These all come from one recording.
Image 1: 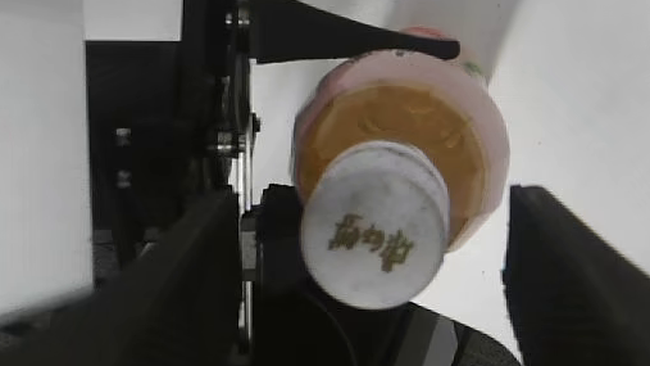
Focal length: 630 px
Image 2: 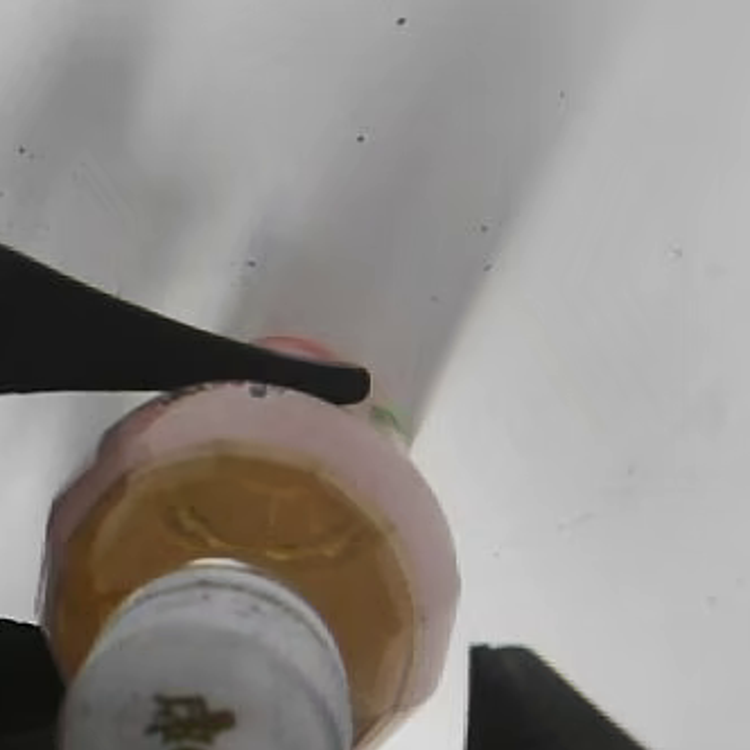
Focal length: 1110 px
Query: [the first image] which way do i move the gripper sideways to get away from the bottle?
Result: Left.
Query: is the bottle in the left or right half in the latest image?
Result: Left.
